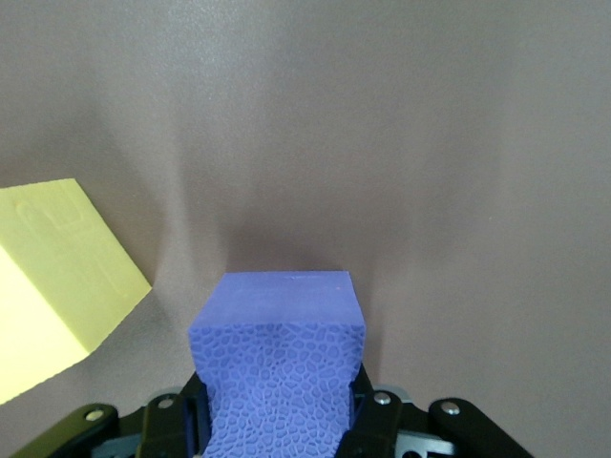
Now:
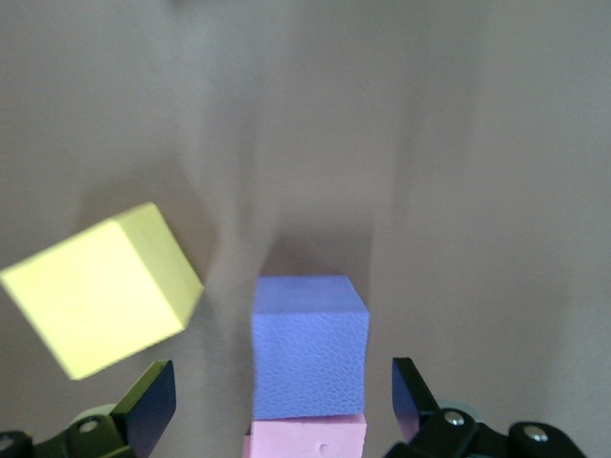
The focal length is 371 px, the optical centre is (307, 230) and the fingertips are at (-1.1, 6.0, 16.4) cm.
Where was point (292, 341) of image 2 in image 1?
[249, 364]
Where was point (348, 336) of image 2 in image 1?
[331, 359]
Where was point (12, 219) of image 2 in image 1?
out of view
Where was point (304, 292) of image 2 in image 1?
[279, 292]
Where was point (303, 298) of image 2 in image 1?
[274, 300]
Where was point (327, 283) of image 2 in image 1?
[317, 281]
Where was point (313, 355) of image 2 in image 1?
[282, 385]
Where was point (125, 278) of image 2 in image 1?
out of view
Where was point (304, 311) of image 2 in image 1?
[267, 319]
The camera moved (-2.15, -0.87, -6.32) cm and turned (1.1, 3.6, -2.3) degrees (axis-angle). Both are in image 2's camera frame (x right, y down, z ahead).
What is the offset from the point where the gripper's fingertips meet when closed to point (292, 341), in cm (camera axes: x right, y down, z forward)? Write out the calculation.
In image 1: (249, 364)
Lens distortion: small
With the camera's turn undone = (249, 364) rotated by (-1.1, -3.6, 2.3) degrees = (219, 371)
Disparity in x = 219 − 292 = -73 px
Pixels from centre = 219 − 307 = -88 px
Depth = (focal length × move right − pixels from centre × move ahead) ÷ disparity = (371 × (-2.15) − (-88) × (-6.32)) ÷ (-73) = (-797.65 − 556.16) ÷ (-73) = -1353.81 ÷ (-73) = 18.5 cm
Right of the camera = (x − centre x) × depth ÷ focal length = (292 − 307) × 18.5 ÷ 371 = -0.7 cm
Down from the camera = (y − centre y) × depth ÷ focal length = (341 − 230) × 18.5 ÷ 371 = 5.5 cm
Offset = (right, down, depth) − fingertips = (-0.7, 5.5, 18.5) − (-1.1, 6.0, 16.4) = (0.4, -0.5, 2.1) cm
Between the fingers? no
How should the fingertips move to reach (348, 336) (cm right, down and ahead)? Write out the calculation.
In image 1: (331, 359)
Lens distortion: small
With the camera's turn undone = (331, 359) rotated by (-1.1, -3.6, 2.3) degrees = (302, 367)
Disparity in x = 302 − 348 = -46 px
Pixels from centre = 302 − 307 = -5 px
Depth = (focal length × move right − pixels from centre × move ahead) ÷ disparity = (371 × (-2.15) − (-5) × (-6.32)) ÷ (-46) = (-797.65 − 31.6) ÷ (-46) = -829.25 ÷ (-46) = 18.0 cm
Right of the camera = (x − centre x) × depth ÷ focal length = (348 − 307) × 18.0 ÷ 371 = 2.0 cm
Down from the camera = (y − centre y) × depth ÷ focal length = (336 − 230) × 18.0 ÷ 371 = 5.1 cm
Offset = (right, down, depth) − fingertips = (2.0, 5.1, 18.0) − (-1.1, 6.0, 16.4) = (3.1, -0.9, 1.6) cm
Between the fingers? no
